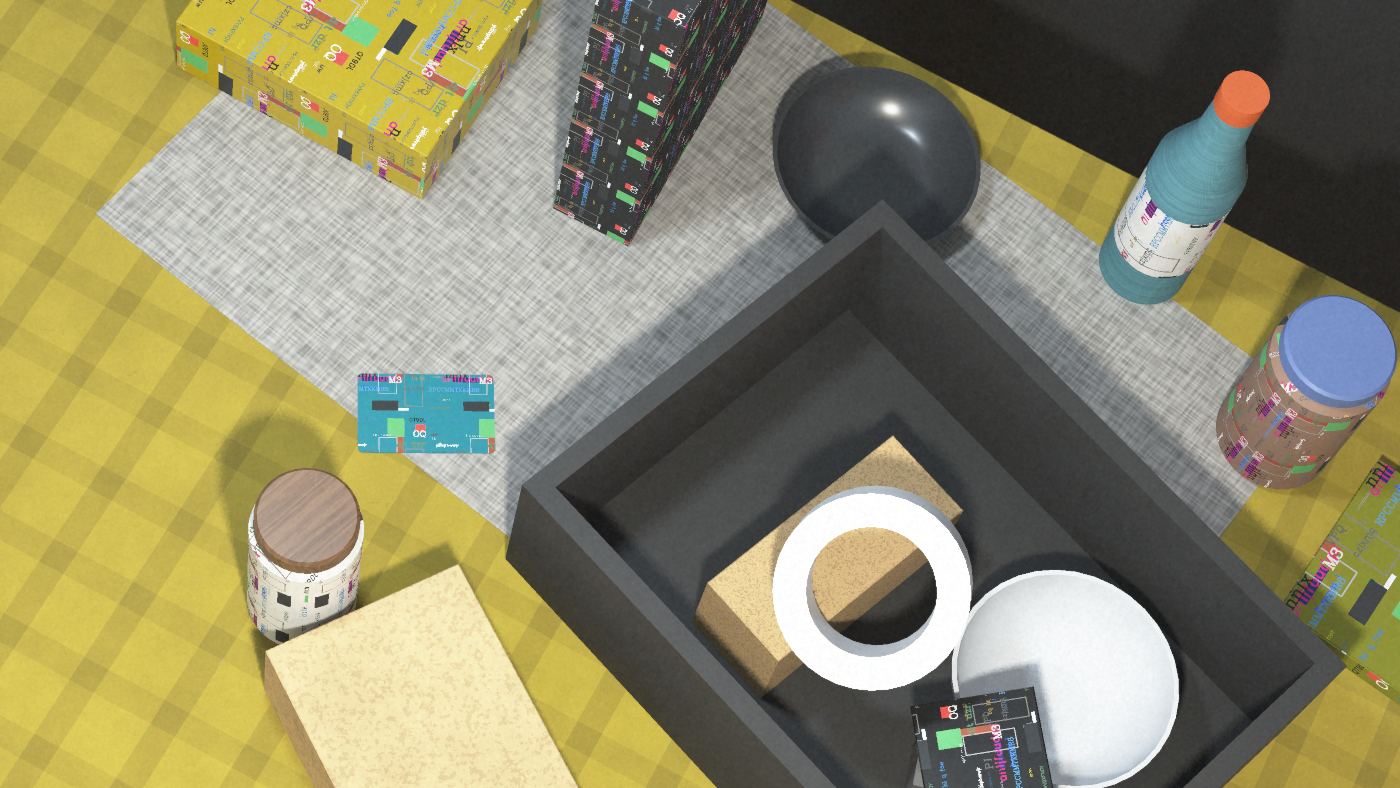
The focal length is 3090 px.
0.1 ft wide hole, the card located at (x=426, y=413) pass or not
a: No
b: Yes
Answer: a: No
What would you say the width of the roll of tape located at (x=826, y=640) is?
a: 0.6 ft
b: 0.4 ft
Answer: b: 0.4 ft
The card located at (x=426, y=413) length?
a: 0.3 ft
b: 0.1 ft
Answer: a: 0.3 ft
